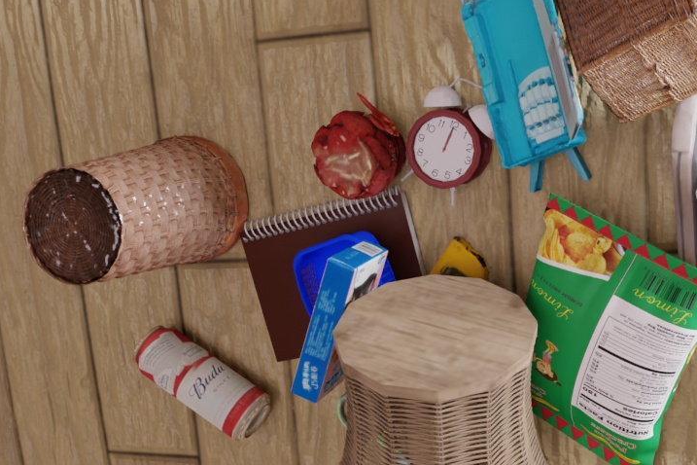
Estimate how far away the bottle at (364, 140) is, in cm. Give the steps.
Opposite edges: (322, 183), (393, 121)
Physical size ≈ 9.9 cm
Size in the image = sqrt((393 - 322)^2 + (183 - 121)^2) = 94 px
Focal length ≈ 890 px
Depth = focal length * physical size / size in the image = 890 * 9.9 / 94 = 93.7 cm
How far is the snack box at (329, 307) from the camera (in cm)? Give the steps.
Opposite edges: (363, 242), (308, 401)
Physical size ≈ 17.2 cm
Size in the image = sqrt((363 - 308)^2 + (401 - 242)^2) = 168 px
Depth = focal length * physical size / size in the image = 890 * 17.2 / 168 = 91.1 cm
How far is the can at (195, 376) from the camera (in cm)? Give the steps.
Opposite edges: (143, 340), (262, 424)
Physical size ≈ 17.7 cm
Size in the image = sqrt((262 - 143)^2 + (424 - 340)^2) = 146 px
Depth = focal length * physical size / size in the image = 890 * 17.7 / 146 = 107.9 cm
